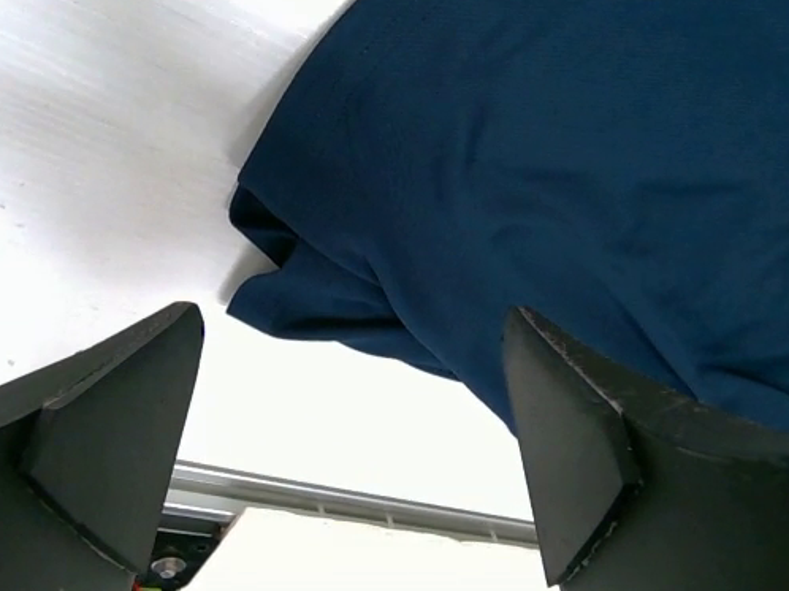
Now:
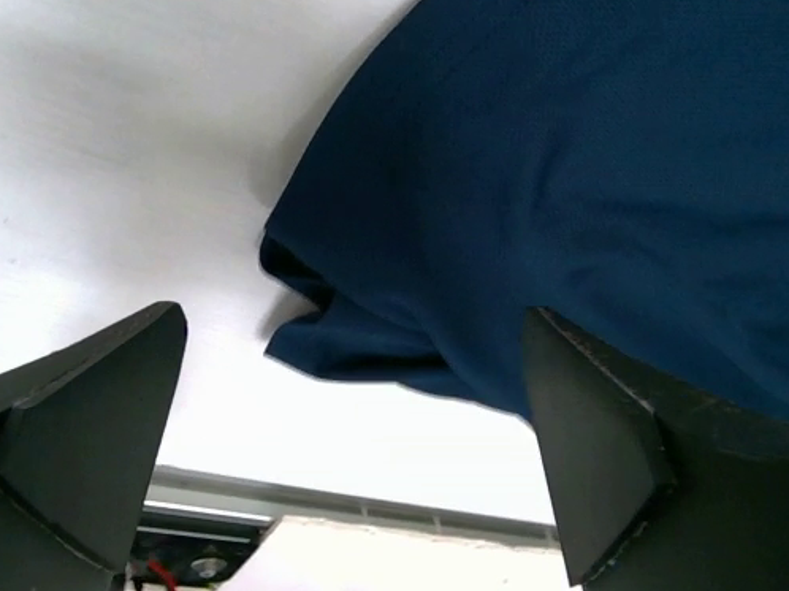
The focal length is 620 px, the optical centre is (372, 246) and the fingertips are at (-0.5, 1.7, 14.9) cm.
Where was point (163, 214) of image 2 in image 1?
[149, 173]
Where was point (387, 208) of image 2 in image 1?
[341, 166]
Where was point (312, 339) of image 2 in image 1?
[270, 298]
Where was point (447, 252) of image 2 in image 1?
[393, 210]
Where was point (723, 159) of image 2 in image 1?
[611, 132]
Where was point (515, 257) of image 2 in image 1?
[450, 216]
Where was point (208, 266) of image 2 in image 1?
[185, 225]
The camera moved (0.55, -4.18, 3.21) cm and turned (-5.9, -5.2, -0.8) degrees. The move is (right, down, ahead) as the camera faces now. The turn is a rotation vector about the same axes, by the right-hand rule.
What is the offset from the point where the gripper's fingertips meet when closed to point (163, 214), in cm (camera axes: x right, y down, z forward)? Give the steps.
In image 1: (149, 173)
Lens distortion: small
With the camera's turn undone = (149, 173) rotated by (5.9, 5.2, 0.8) degrees = (209, 107)
Shift in y = 107 − 214 = -107 px
Pixels from centre = 107 − 246 = -139 px
Depth = (focal length × move down − pixels from centre × move ahead) ÷ shift = (620 × (-4.18) − (-139) × 3.21) ÷ (-107) = (-2591.6 − (-446.19)) ÷ (-107) = -2145.41 ÷ (-107) = 20.1 cm
Right of the camera = (x − centre x) × depth ÷ focal length = (163 − 372) × 20.1 ÷ 620 = -6.8 cm
Down from the camera = (y − centre y) × depth ÷ focal length = (214 − 246) × 20.1 ÷ 620 = -1.0 cm
Offset = (right, down, depth) − fingertips = (-6.8, -1.0, 20.1) − (-0.5, 1.7, 14.9) = (-6.3, -2.7, 5.2) cm
Between the fingers? no
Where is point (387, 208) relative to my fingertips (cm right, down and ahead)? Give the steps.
In image 1: (341, 166)
Lens distortion: small
With the camera's turn undone = (341, 166) rotated by (5.9, 5.2, 0.8) degrees = (399, 100)
Shift in y = 100 − 208 = -108 px
Pixels from centre = 100 − 246 = -146 px
Depth = (focal length × move down − pixels from centre × move ahead) ÷ shift = (620 × (-4.18) − (-146) × 3.21) ÷ (-108) = (-2591.6 − (-468.66)) ÷ (-108) = -2122.94 ÷ (-108) = 19.7 cm
Right of the camera = (x − centre x) × depth ÷ focal length = (387 − 372) × 19.7 ÷ 620 = 0.5 cm
Down from the camera = (y − centre y) × depth ÷ focal length = (208 − 246) × 19.7 ÷ 620 = -1.2 cm
Offset = (right, down, depth) − fingertips = (0.5, -1.2, 19.7) − (-0.5, 1.7, 14.9) = (1.0, -2.9, 4.8) cm
Between the fingers? no
